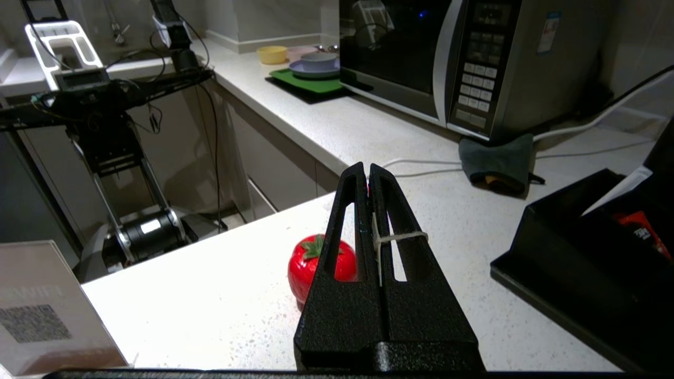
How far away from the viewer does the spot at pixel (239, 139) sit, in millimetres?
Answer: 1307 millimetres or so.
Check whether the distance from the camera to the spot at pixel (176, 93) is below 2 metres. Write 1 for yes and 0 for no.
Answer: 1
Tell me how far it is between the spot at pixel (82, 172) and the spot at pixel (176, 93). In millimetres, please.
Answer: Estimated: 520 millimetres.
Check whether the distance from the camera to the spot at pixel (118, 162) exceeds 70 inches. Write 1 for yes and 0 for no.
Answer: 0
